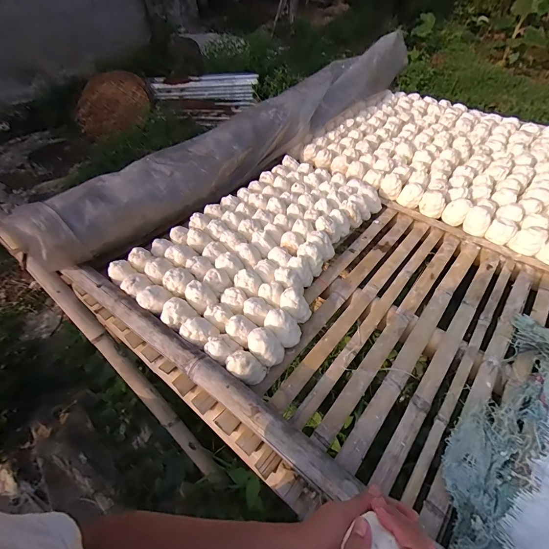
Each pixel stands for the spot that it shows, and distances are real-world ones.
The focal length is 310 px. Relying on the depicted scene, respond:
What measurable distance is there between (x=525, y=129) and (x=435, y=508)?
1638 millimetres

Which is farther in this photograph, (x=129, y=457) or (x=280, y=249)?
(x=129, y=457)

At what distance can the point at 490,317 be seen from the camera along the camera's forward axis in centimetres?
85.7

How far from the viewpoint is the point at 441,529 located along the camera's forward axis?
1.794 feet

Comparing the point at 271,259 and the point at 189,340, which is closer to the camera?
the point at 189,340

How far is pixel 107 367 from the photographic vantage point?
1.18 meters

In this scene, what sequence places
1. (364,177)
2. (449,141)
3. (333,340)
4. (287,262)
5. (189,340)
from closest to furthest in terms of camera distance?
(189,340) < (333,340) < (287,262) < (364,177) < (449,141)

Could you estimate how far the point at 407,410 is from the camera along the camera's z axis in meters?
0.69

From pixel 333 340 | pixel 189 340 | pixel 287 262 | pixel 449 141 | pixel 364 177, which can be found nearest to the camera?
pixel 189 340

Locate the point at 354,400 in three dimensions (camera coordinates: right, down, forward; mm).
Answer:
(177, 280, 693)

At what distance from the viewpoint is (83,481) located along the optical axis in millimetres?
1162

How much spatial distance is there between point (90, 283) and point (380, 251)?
0.86 metres

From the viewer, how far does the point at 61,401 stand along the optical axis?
4.267 ft

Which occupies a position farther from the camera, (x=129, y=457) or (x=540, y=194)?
(x=129, y=457)

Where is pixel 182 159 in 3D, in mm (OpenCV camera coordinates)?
(-305, -381, 1034)

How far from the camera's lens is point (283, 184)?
1127mm

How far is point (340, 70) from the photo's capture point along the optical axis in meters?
1.58

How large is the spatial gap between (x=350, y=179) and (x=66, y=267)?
97.8 cm

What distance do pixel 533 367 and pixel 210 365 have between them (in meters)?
0.76

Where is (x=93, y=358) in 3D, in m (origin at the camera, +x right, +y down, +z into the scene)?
(-0.697, 0.324, 1.206)

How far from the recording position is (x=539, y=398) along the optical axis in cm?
69.8

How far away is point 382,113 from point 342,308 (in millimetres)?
1166

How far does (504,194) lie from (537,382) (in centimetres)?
69.7
